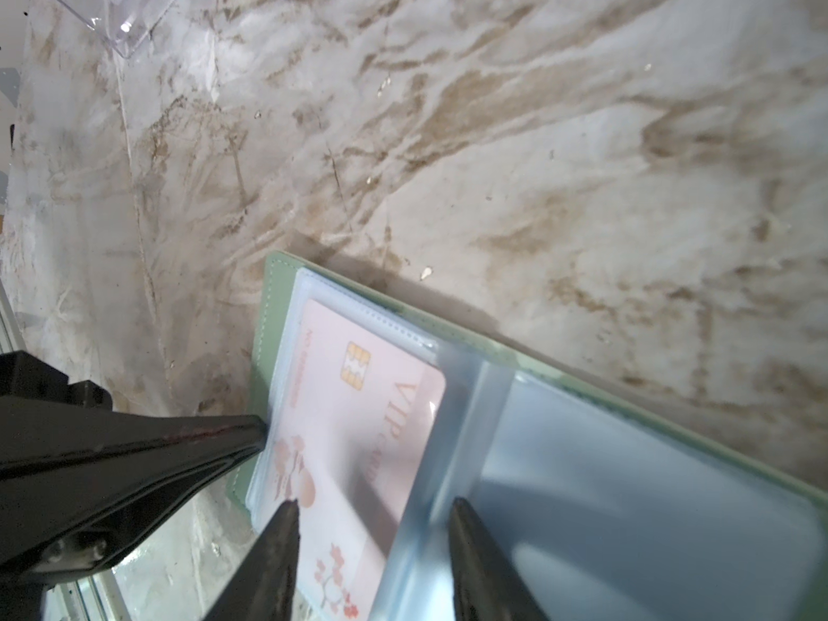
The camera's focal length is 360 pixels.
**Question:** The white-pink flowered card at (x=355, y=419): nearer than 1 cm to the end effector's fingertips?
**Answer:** No

